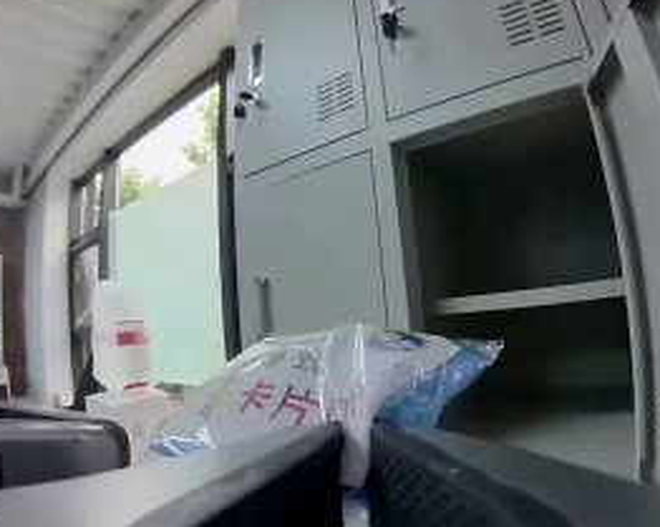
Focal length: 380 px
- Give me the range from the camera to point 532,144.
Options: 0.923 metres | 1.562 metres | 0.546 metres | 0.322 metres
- 0.546 metres
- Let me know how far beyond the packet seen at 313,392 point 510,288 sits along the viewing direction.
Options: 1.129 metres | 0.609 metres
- 0.609 metres
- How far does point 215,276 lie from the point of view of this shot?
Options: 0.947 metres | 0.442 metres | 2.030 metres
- 2.030 metres
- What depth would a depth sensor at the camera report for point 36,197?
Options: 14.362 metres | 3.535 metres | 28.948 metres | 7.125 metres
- 3.535 metres
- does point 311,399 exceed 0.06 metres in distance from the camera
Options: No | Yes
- Yes
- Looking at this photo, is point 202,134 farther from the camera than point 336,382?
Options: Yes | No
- Yes
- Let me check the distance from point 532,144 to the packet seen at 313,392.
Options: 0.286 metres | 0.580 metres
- 0.580 metres
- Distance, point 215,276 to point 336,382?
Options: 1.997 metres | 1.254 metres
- 1.997 metres
